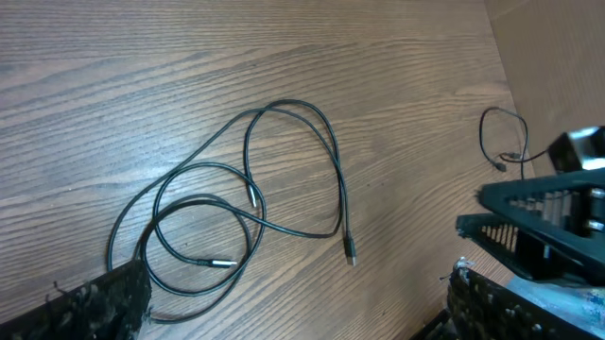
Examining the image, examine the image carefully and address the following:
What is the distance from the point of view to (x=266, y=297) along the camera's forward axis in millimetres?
373

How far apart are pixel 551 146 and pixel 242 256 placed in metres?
0.339

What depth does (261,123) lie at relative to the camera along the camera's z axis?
402mm

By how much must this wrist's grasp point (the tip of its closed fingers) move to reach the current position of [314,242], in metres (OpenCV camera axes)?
(0.016, 0.064, 0.324)

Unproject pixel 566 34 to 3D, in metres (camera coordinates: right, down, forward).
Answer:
(0.586, -0.303, 0.678)

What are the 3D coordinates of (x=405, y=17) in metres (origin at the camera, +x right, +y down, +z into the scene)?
(0.199, -0.300, 0.598)

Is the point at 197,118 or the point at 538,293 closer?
the point at 197,118

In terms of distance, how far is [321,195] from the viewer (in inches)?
17.18

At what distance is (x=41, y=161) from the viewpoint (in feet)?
0.917

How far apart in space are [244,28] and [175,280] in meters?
0.322

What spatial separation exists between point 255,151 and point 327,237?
0.512ft

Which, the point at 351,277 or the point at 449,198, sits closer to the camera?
the point at 351,277

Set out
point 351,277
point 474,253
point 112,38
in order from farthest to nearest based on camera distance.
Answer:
point 474,253 → point 351,277 → point 112,38

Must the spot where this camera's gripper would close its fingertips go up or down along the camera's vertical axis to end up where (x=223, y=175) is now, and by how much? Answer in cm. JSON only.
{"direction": "up", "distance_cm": 2.8}

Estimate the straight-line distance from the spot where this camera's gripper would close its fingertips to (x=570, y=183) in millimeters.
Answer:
210

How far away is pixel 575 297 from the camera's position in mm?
809

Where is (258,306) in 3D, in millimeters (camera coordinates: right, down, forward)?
(-54, 163, 366)

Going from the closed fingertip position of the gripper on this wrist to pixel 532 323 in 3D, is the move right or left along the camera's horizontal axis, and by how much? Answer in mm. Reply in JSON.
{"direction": "right", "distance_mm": 48}

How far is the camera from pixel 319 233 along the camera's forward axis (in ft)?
1.397

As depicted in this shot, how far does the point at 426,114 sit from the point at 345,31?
224 millimetres

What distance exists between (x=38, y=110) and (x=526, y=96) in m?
0.950

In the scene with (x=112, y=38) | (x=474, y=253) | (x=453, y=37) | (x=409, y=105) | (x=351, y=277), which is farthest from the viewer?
(x=453, y=37)

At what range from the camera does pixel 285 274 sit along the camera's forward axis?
391mm

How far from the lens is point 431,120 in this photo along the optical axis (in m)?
0.596

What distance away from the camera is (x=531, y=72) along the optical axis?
0.745 m

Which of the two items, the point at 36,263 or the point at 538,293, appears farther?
the point at 538,293

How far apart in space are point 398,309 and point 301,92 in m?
0.368
